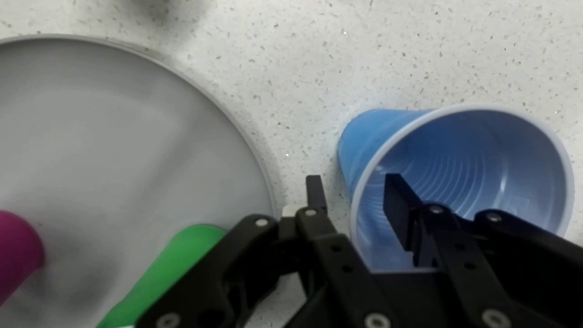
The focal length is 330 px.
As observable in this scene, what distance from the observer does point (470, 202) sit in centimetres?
18.3

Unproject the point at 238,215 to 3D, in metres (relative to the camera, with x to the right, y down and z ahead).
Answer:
(-0.042, 0.042, 0.251)

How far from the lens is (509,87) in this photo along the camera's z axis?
24.0 centimetres

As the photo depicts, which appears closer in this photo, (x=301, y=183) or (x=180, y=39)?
(x=180, y=39)

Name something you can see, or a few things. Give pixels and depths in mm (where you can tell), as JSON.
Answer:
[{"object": "magenta cup", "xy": [17, 254], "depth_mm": 227}, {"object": "upright blue cup", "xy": [460, 176], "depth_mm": 191}, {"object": "green cup", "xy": [168, 270]}, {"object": "gray plate", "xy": [128, 137], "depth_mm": 231}]

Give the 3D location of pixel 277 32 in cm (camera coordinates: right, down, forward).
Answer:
(-1.1, -8.4, 22.0)

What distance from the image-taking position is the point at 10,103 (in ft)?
0.721

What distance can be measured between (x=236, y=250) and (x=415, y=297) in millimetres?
53

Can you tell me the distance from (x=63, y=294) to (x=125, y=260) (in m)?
0.061

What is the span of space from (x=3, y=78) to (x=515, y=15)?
1.113ft

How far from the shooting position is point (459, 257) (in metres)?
0.091

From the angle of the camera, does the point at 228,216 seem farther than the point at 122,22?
Yes

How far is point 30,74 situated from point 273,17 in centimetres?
16.1

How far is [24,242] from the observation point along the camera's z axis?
0.235 metres

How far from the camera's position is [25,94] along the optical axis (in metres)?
0.219

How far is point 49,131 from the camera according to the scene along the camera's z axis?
0.228m

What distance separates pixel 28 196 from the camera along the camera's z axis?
240 millimetres

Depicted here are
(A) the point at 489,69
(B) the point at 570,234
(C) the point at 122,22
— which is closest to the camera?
(C) the point at 122,22
